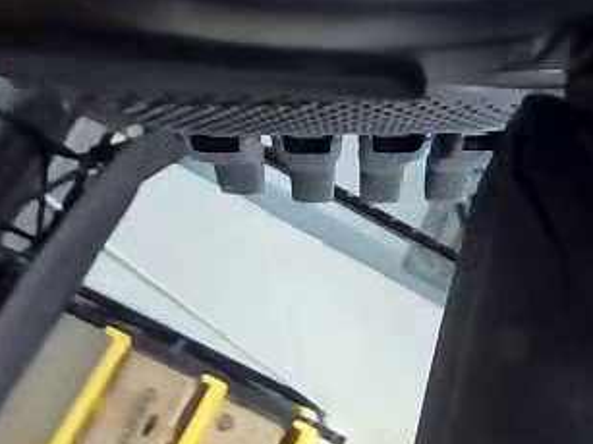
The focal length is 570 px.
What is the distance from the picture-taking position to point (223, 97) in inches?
2.82

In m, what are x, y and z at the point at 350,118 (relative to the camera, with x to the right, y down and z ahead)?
(0.008, -0.016, 0.088)

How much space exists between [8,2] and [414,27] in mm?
37

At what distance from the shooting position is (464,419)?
0.210 ft

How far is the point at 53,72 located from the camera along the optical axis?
0.211 feet

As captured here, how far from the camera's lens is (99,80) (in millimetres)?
66

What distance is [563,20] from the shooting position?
49 millimetres

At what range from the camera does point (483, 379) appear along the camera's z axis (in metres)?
0.062

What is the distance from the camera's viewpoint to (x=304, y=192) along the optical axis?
14.0 cm

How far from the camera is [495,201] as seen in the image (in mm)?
61

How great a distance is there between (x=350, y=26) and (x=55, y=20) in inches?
1.08

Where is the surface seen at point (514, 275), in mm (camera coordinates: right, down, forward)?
(23, 6, 58)

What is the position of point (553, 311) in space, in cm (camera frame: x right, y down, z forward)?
(2.5, 0.9, 5.5)

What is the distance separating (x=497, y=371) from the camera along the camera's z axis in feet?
0.198
